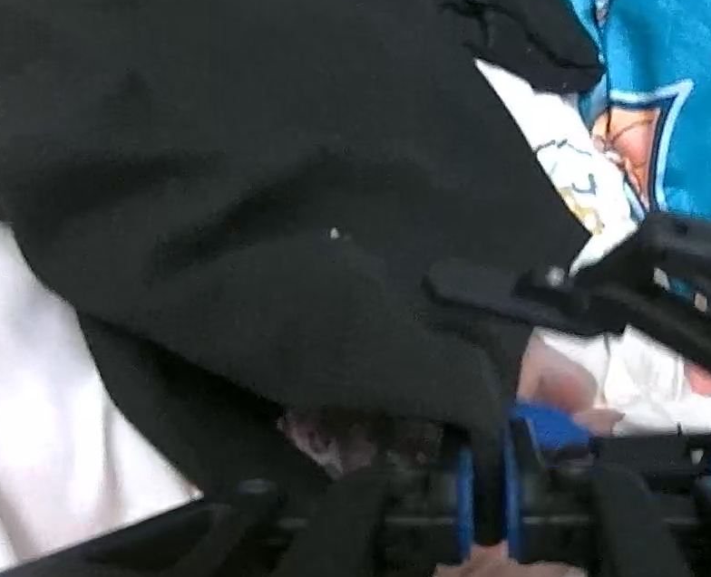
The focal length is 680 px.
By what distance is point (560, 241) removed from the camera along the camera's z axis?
0.418 meters

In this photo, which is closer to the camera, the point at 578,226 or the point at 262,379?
the point at 262,379

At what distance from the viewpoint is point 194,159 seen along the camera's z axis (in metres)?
0.214

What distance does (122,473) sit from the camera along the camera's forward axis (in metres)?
0.179

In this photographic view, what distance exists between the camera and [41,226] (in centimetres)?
17.4

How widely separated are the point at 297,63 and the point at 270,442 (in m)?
0.180

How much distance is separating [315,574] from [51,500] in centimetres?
11.9

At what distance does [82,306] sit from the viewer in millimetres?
178

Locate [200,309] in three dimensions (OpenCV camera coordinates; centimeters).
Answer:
(-4.5, 0.6, 19.0)

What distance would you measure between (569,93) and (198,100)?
0.445 metres

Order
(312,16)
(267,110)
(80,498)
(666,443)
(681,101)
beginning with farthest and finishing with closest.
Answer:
(681,101), (312,16), (267,110), (666,443), (80,498)

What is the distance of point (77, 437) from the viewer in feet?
0.573

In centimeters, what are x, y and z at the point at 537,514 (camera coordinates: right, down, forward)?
(2.6, 3.4, 9.5)

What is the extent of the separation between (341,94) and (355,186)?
5.4cm

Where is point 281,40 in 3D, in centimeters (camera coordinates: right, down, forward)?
(-3.8, -11.6, 30.1)

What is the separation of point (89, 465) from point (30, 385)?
27 millimetres

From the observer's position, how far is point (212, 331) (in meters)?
0.189

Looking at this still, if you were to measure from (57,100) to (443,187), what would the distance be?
0.691 ft

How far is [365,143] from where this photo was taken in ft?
1.018

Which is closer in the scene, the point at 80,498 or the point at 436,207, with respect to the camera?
the point at 80,498

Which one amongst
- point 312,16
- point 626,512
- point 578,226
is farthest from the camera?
point 578,226

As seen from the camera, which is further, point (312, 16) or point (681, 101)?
point (681, 101)

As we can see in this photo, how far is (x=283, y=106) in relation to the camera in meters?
0.282
